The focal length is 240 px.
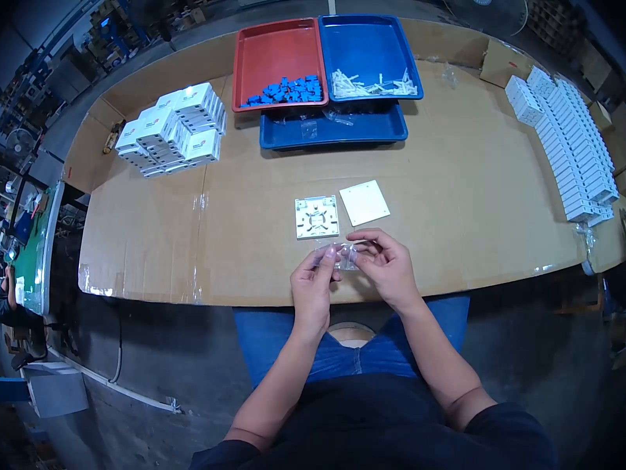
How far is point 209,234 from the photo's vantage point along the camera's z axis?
532 mm

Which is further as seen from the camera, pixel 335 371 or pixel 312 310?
pixel 335 371

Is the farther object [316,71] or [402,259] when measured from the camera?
[316,71]

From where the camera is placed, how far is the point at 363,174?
0.53 m

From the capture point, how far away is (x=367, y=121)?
56.3 centimetres

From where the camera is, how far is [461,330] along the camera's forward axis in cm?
45.7

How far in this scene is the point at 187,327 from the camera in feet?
3.83

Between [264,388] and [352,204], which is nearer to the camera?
[264,388]

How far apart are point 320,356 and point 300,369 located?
0.12 meters

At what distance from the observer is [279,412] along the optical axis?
0.33m

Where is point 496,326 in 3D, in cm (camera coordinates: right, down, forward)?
(109.6, 52.7, 104.6)

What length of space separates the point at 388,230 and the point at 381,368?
11.17 inches

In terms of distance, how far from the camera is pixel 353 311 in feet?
3.84

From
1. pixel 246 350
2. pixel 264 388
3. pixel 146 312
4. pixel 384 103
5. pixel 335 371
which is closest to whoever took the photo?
pixel 264 388

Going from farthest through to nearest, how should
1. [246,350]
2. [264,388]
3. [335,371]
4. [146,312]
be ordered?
[146,312]
[246,350]
[335,371]
[264,388]

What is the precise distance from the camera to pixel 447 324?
1.458 feet

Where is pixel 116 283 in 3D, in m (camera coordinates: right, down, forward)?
(-0.573, 0.139, 0.522)

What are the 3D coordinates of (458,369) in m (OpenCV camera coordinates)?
(0.258, 0.231, 0.318)

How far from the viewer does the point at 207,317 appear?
3.772 feet

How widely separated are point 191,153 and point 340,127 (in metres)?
0.39

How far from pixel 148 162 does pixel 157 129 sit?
0.507 feet

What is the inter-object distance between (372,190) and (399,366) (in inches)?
14.84

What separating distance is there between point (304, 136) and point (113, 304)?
1.72m
